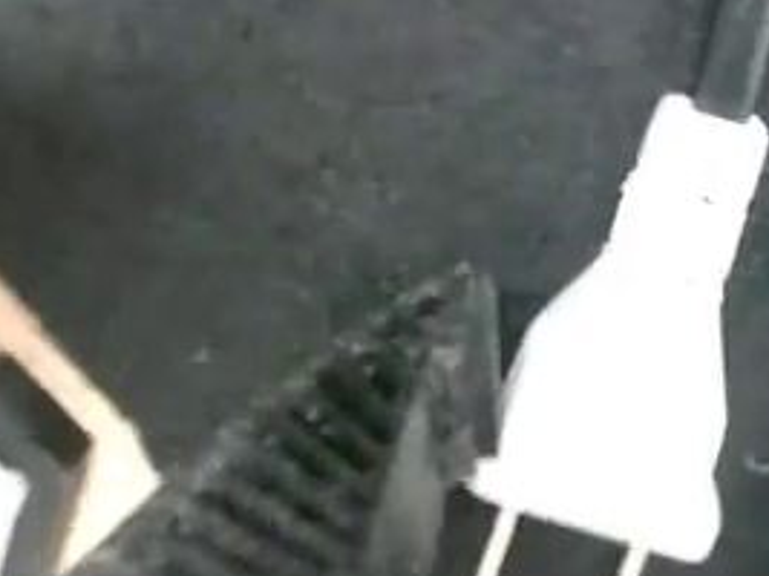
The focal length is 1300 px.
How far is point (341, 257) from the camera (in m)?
0.126
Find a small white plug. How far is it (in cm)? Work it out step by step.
Location: (614, 390)
Edges: (526, 335), (725, 403)
Size in pixels = √((725 - 526)² + (403 - 335)²) = 210 px
True size ≈ 2.0 cm
Distance = focal length · true size / size in pixels = 1300 · 2.0 / 210 = 12.4 cm
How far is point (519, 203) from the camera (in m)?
0.123
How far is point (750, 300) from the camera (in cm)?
12.4
